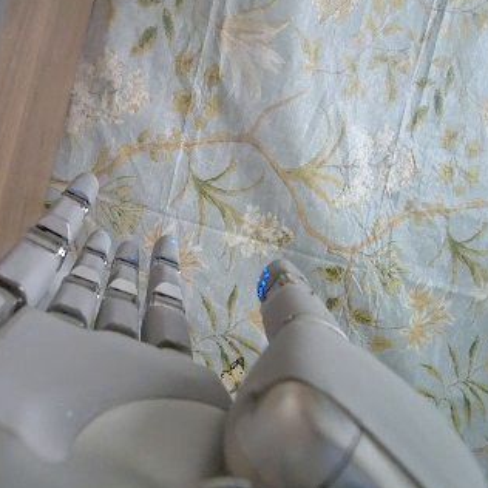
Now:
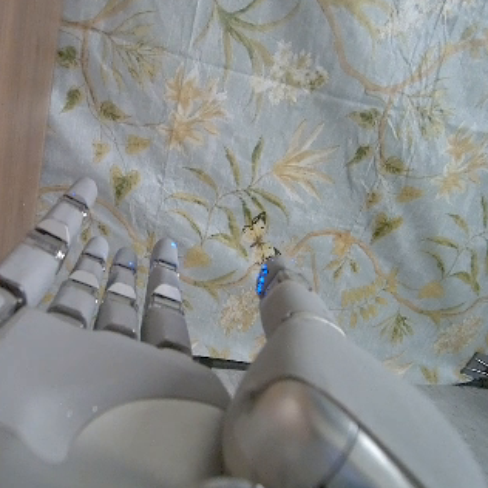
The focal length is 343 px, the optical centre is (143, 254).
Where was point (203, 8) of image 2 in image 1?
[179, 175]
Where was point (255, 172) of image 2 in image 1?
[231, 318]
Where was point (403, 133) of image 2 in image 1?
[367, 288]
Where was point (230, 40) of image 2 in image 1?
[204, 202]
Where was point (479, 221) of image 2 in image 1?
[451, 371]
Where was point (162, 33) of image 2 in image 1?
[143, 193]
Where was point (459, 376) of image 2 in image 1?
out of view
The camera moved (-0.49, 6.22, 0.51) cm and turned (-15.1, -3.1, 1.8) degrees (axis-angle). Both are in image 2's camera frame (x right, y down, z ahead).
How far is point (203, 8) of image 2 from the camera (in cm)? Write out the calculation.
Match in image 1: (179, 175)
Lens distortion: small, but non-square pixels can throw off triangulation
Estimated depth ≈ 44.8 cm
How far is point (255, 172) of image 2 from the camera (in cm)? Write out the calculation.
Match in image 1: (231, 318)
Lens distortion: small, but non-square pixels can throw off triangulation
Estimated depth ≈ 52.3 cm
